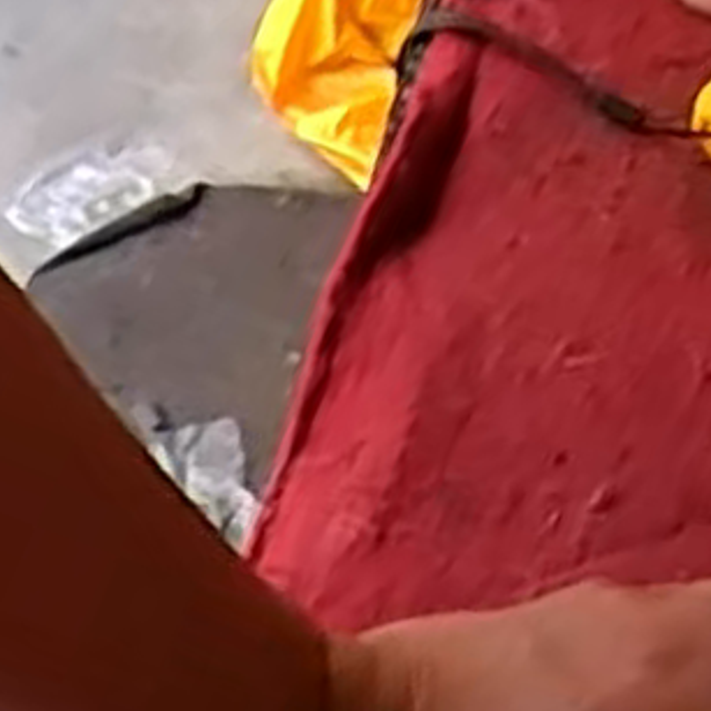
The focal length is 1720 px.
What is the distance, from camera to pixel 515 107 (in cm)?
60.1

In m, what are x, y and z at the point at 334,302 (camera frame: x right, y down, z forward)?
(-0.006, -0.016, 0.523)

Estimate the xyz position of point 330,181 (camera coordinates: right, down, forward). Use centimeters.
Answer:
(-2.7, -18.7, 189.7)

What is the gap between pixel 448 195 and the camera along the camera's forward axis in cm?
57.1

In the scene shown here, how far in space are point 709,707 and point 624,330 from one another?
0.188m

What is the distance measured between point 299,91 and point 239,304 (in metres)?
0.267

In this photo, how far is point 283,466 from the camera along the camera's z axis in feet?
1.598

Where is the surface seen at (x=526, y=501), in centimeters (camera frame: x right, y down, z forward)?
(4.6, 3.9, 46.0)

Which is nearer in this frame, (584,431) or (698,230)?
(584,431)

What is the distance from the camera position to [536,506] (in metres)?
0.461

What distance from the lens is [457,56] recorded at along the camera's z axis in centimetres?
62.4

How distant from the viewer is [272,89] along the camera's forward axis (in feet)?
6.333

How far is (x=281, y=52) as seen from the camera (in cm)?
189.8

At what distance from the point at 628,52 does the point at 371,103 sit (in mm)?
1277

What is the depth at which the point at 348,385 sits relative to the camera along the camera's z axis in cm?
50.6

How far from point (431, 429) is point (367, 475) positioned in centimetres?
2.7

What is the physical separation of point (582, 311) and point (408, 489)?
0.092 meters

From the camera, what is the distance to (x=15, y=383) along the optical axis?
32.4 centimetres

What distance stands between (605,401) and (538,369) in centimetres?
2.4
